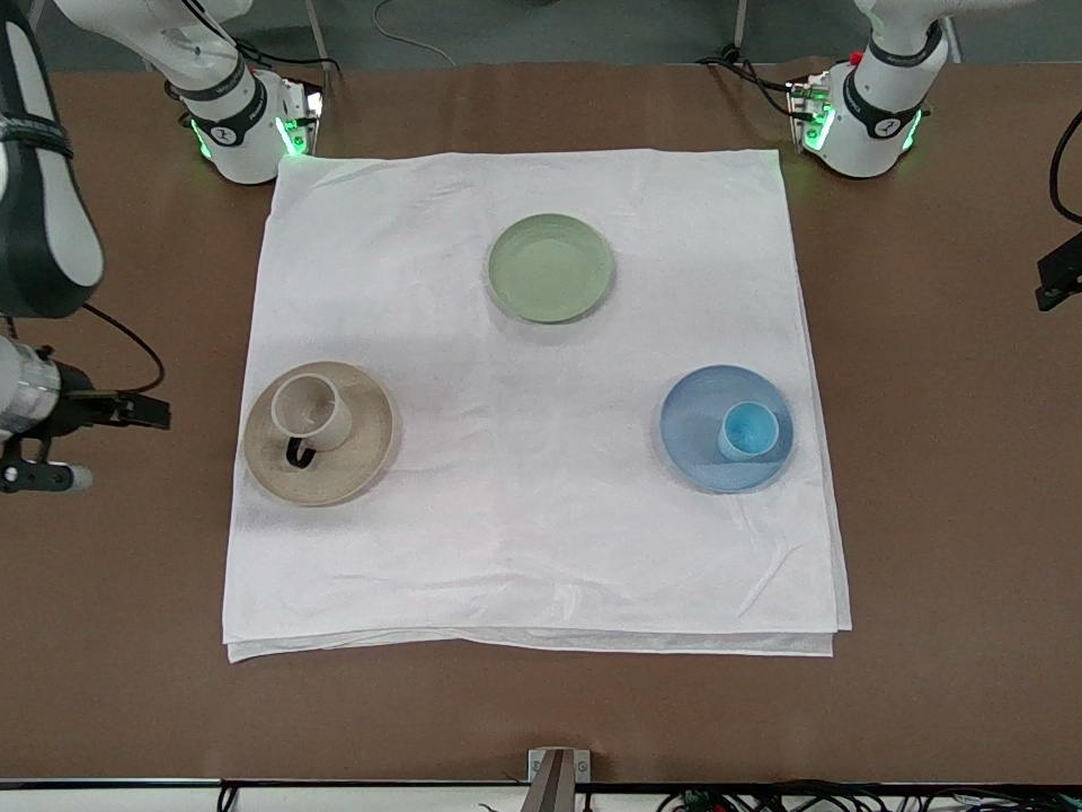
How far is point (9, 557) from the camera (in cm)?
107.3
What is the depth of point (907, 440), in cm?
110.8
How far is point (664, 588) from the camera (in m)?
1.028
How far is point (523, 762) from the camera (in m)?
0.962
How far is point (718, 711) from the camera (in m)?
0.981
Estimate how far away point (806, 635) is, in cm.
100.6
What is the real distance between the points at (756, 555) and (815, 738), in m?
0.242
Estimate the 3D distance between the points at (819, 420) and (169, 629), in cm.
98.2
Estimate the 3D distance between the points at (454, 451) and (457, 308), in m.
0.238
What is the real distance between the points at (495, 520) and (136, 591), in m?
0.518
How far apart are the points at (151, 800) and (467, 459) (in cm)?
60.0
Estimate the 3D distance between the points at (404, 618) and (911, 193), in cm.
106.7
